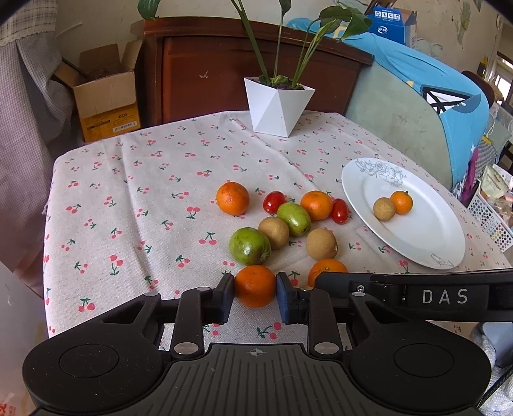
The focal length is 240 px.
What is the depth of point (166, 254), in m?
0.18
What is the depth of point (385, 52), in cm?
39.5
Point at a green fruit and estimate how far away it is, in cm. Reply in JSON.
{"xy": [250, 247], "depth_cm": 17.4}
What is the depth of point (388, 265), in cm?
21.5
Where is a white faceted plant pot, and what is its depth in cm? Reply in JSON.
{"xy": [275, 110], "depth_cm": 33.3}
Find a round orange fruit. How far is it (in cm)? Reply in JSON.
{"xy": [255, 282], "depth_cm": 14.3}
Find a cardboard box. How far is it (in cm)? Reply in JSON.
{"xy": [107, 108], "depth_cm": 36.1}
